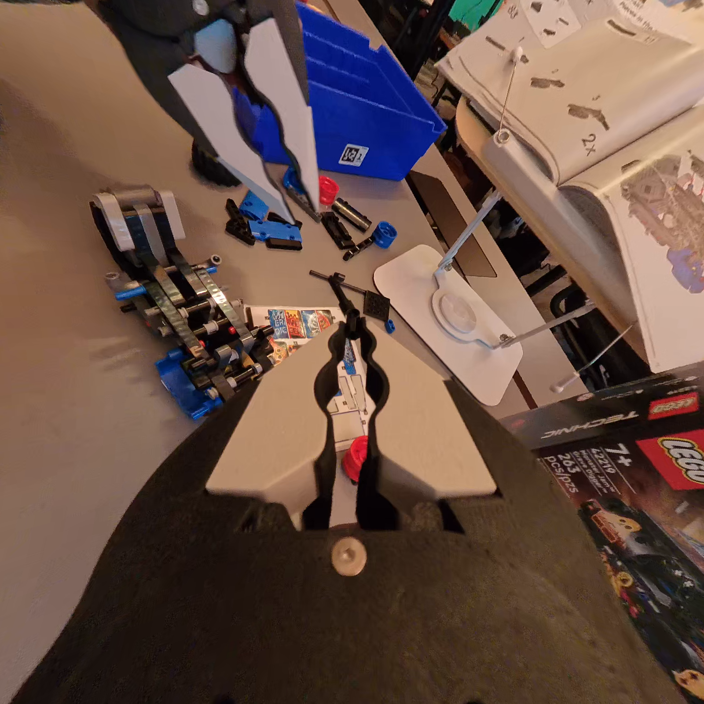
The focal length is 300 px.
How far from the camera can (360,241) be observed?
0.40m

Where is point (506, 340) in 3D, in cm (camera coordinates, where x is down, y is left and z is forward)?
(-1.5, -20.5, 39.3)

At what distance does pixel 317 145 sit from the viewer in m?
0.39

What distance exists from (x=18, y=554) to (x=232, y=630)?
19.5cm

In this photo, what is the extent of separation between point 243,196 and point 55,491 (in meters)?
0.31

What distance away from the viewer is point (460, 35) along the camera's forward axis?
188.8 centimetres

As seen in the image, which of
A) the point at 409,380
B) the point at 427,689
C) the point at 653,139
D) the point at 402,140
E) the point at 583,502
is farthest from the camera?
the point at 402,140

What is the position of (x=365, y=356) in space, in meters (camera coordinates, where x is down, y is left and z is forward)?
(0.002, -0.006, 0.124)

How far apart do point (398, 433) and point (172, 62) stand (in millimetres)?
224

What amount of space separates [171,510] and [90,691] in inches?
0.98

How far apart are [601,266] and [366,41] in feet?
1.77

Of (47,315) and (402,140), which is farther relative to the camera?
(402,140)

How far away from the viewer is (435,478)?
66 millimetres

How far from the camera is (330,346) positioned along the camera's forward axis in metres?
0.11

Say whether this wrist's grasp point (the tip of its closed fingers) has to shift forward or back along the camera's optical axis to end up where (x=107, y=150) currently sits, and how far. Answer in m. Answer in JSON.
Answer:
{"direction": "forward", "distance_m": 0.129}

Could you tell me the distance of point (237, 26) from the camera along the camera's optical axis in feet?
0.53

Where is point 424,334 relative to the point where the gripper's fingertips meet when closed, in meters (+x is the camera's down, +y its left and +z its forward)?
(-0.007, -0.088, 0.210)

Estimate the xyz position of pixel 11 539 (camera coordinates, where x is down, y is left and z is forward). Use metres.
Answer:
(0.095, 0.172, 0.150)

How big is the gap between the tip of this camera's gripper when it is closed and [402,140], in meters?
0.42

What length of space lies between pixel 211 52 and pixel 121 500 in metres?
0.27

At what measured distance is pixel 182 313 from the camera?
0.627ft

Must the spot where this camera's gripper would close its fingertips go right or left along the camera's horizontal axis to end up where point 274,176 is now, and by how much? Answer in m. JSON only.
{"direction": "left", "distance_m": 0.100}

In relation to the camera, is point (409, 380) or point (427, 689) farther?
point (409, 380)

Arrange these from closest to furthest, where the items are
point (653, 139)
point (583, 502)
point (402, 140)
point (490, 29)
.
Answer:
point (583, 502) < point (653, 139) < point (490, 29) < point (402, 140)

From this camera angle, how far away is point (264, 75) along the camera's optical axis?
0.17 meters

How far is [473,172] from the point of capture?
2167 millimetres

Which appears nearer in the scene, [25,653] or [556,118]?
[25,653]
